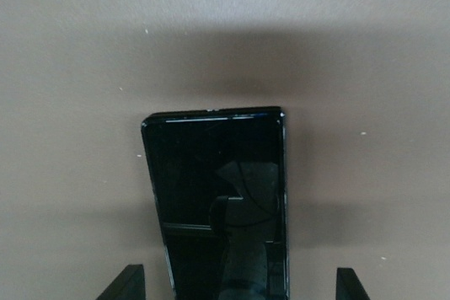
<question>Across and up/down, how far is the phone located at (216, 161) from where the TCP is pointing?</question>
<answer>1 inch to the left, 2 inches up</answer>
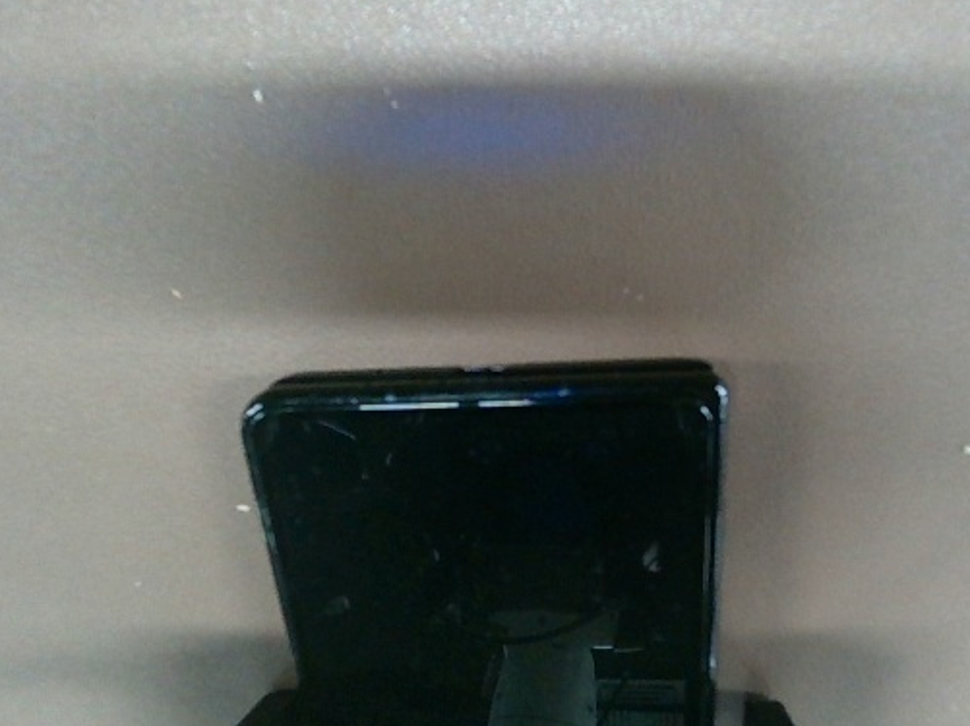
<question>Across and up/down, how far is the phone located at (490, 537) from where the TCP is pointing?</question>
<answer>0 inches to the left, 2 inches up</answer>
